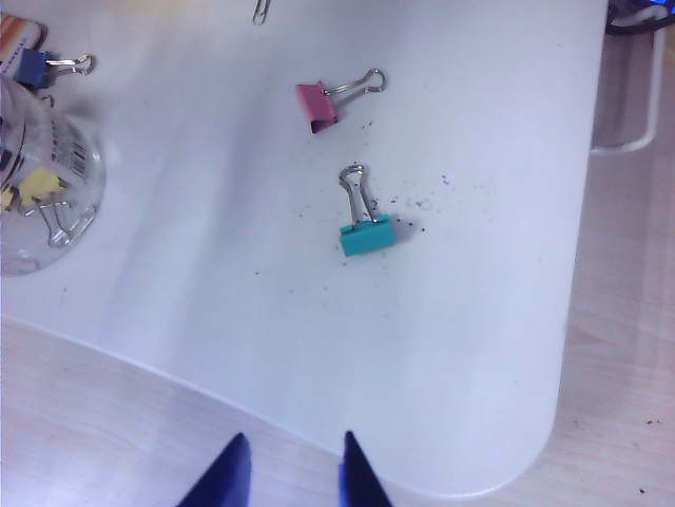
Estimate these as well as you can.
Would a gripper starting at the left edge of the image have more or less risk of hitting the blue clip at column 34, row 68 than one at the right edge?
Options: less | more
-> more
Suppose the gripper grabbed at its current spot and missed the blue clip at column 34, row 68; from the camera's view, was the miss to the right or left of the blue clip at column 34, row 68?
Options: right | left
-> right
